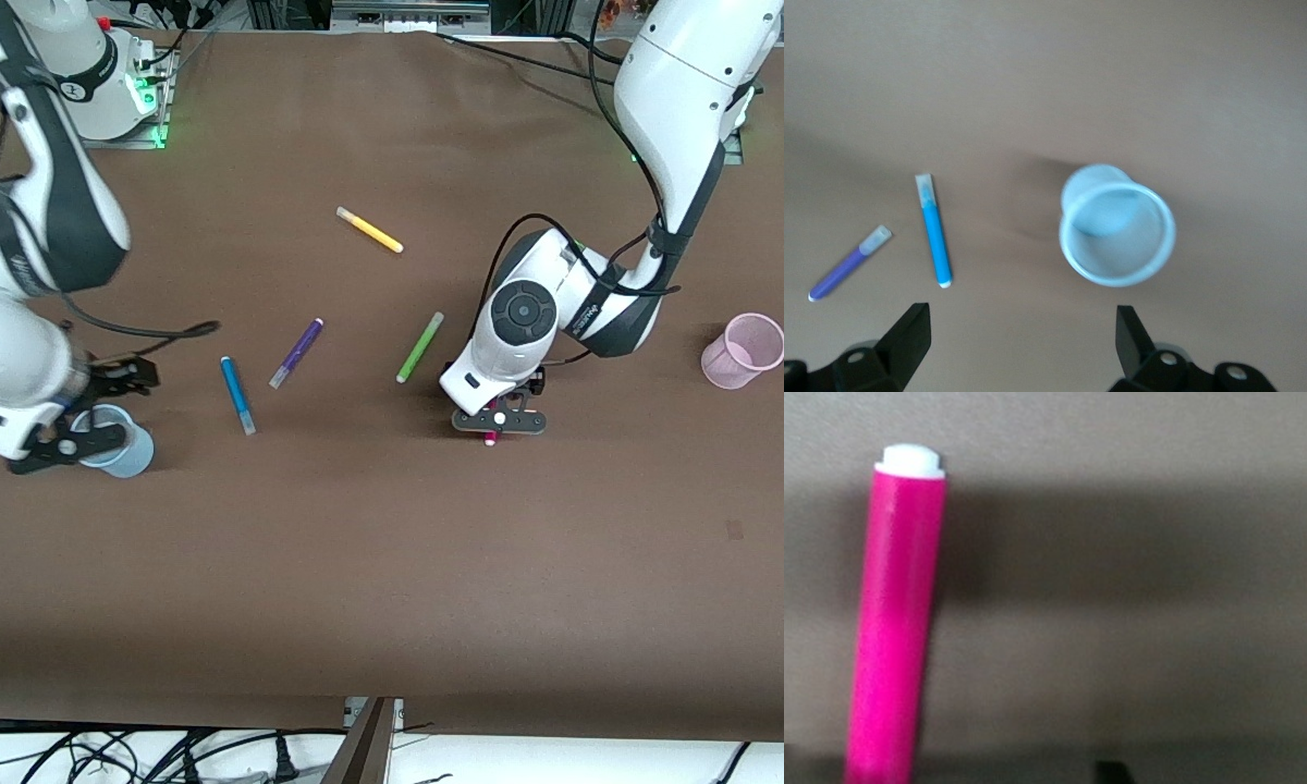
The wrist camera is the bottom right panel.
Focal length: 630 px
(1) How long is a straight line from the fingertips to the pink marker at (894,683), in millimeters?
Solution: About 42 mm
